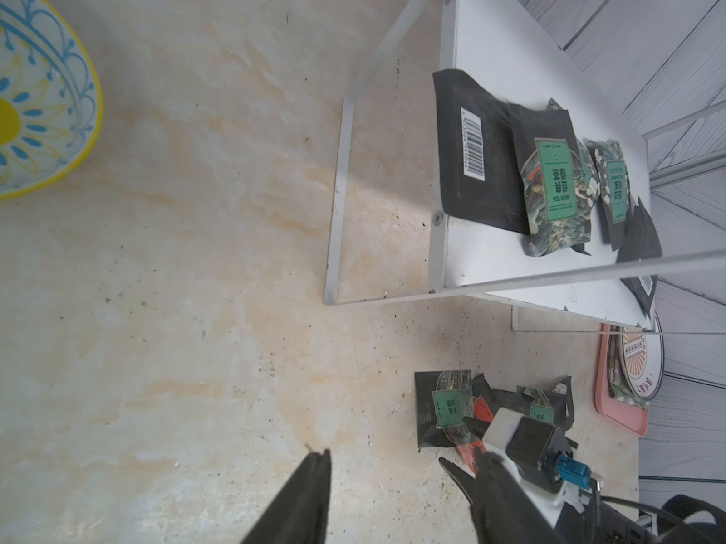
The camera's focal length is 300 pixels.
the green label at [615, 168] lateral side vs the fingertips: right
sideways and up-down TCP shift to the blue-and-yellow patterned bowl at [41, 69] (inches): left 8, then up 5
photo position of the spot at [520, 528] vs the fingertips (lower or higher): lower
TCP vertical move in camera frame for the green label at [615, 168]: up
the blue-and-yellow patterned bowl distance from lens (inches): 7
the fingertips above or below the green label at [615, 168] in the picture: below
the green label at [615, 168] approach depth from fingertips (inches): 9
